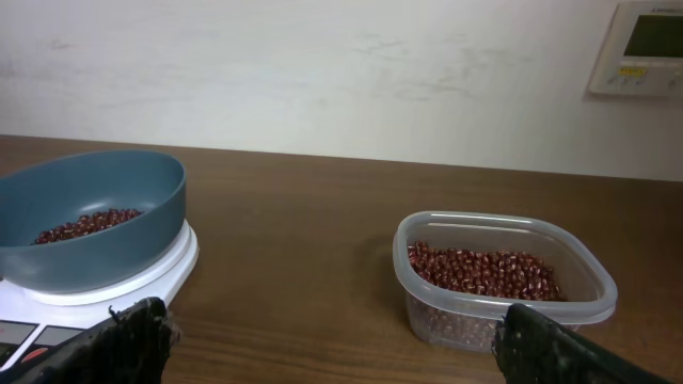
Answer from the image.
Along the line the hand is pointing, how far ahead of the fingertips does the bowl @ <81, 185> lie in centimetres? Tell me briefly.

About 25.8 cm.

What lateral correction lines the TCP up with the scale @ <44, 318> in centimetres? Tell me briefly.

23.6 cm to the left, roughly.

Determine the left-right offset of the bowl @ <81, 185> from the fingertips. Use centimetres. Tell me briefly.

Something like 27.3 cm to the left.

Would a 7 cm advance of the TCP along its approach vector fall short of the scale @ <44, 318>?

yes

